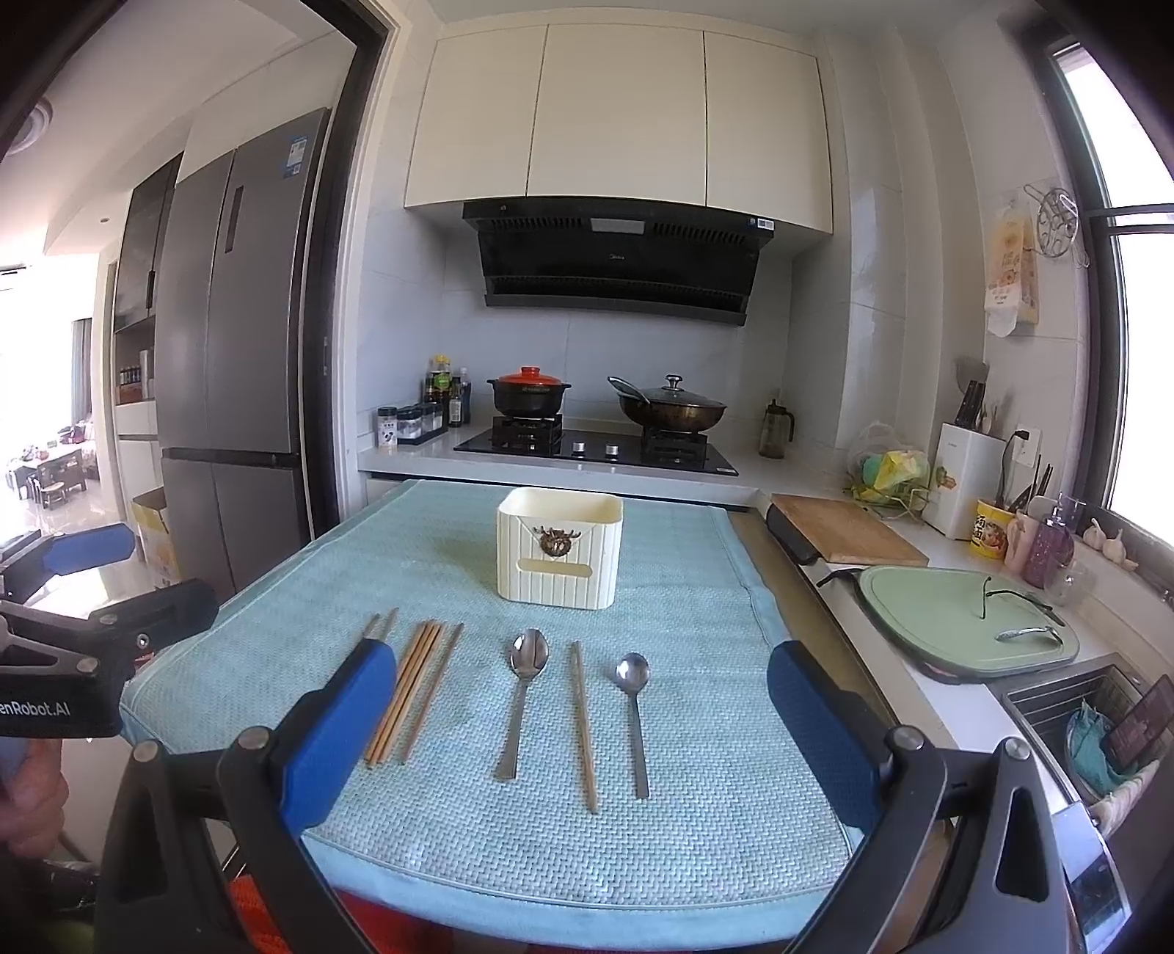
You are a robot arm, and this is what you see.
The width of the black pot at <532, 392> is 20.0 centimetres.
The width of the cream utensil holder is 15.4 centimetres.
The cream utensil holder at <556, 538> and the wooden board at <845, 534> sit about 50.6 centimetres from each other.
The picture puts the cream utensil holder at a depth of 55.7 centimetres.
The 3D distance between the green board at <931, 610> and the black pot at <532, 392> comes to 109.0 centimetres.
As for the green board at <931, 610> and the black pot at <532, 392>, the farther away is the black pot.
